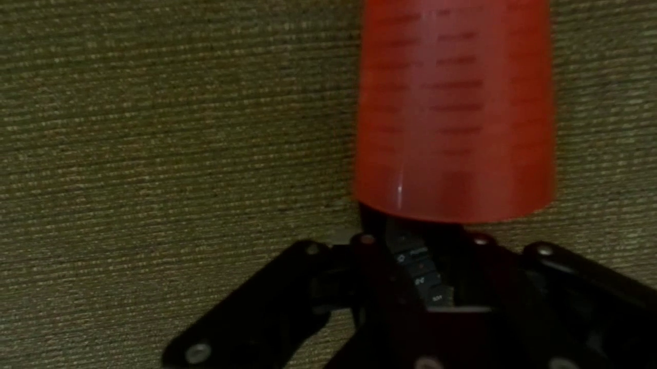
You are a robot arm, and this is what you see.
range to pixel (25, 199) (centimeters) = 17.2
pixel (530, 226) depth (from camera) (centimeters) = 18.6
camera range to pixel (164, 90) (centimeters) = 15.9
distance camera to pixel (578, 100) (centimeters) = 16.5
